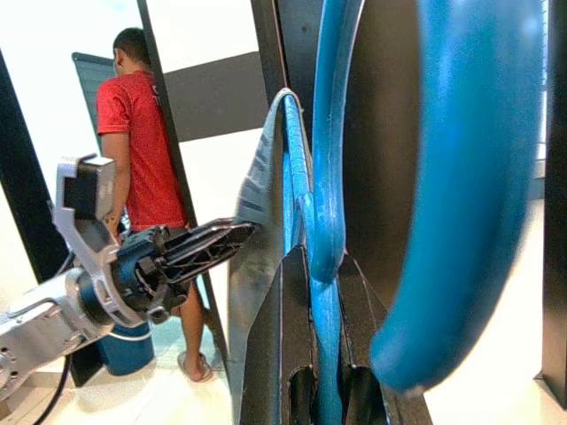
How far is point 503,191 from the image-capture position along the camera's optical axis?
52mm

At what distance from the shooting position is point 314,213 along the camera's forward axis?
7.6 cm

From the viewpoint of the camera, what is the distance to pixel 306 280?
79 mm

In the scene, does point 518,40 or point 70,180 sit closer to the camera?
point 518,40

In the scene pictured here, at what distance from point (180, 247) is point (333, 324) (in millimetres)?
211

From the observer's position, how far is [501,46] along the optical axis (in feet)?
0.163

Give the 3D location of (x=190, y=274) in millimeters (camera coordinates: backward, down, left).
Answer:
(-264, 50, 70)

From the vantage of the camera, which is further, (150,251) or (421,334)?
(150,251)

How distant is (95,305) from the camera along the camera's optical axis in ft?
0.851

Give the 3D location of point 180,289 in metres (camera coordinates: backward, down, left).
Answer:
(-0.266, 0.062, 0.078)

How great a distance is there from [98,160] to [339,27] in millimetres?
251

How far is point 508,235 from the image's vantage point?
0.173 ft

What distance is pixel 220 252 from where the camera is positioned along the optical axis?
0.263 m

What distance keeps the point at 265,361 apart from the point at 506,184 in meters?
0.049

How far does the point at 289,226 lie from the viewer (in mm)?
128

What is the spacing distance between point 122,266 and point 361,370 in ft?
0.774

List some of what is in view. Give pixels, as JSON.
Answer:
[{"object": "red shirt", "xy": [134, 132]}, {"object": "blue hanger", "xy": [461, 176]}]

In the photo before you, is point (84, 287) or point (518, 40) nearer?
point (518, 40)
